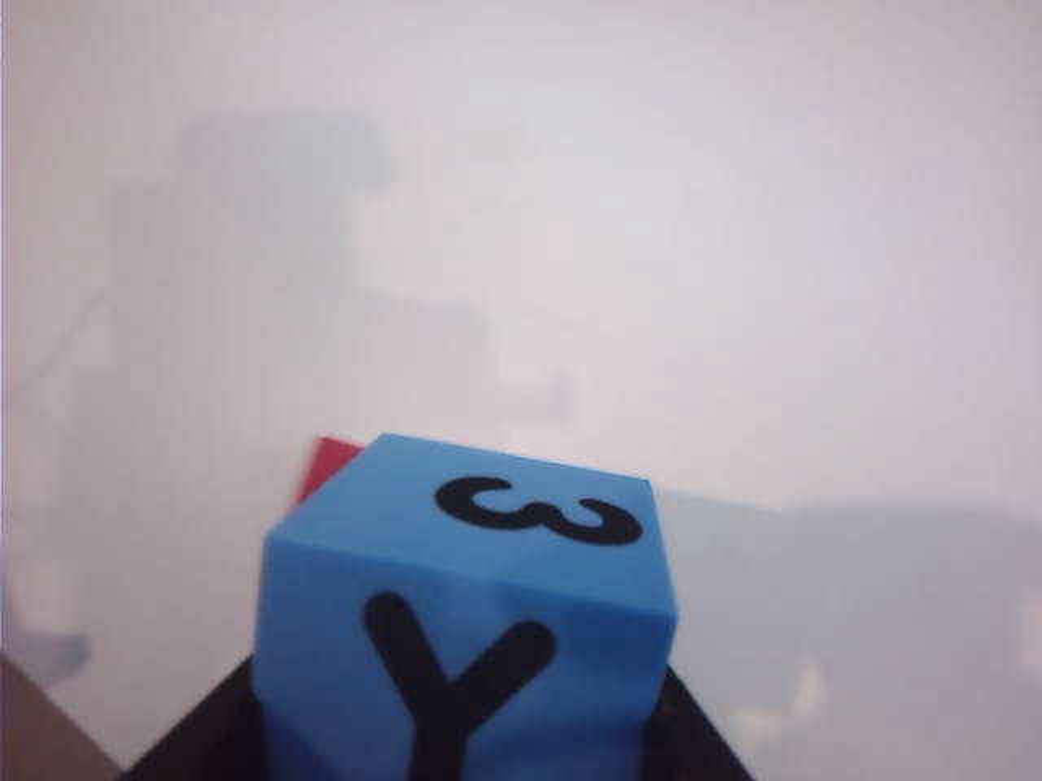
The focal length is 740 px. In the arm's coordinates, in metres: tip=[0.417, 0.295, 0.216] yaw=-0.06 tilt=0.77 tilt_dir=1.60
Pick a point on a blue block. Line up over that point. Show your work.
Blue block: at (464, 619)
Spot straight below the gripper: (461, 676)
Error right in the image ≈ 0.002 m
Error up in the image ≈ 0.008 m
Image right, in the arm's axes = (cos(yaw), sin(yaw)) = (cos(-0.06), sin(-0.06)) = (0.998, -0.060)
Image up, in the arm's axes = (-sin(yaw), cos(yaw)) = (0.060, 0.998)
Move = error right × image right + error up × image up = 0.002 × (0.998, -0.060) + 0.008 × (0.060, 0.998) = (0.002, 0.008) m
New position = tip + move = (0.417, 0.295) + (0.002, 0.008) = (0.419, 0.303) m
Length of the move = √(0.002² + 0.008²) = 0.008 m
Lined up to begin with (within 0.02 m)? 0.008 < 0.02, so yes
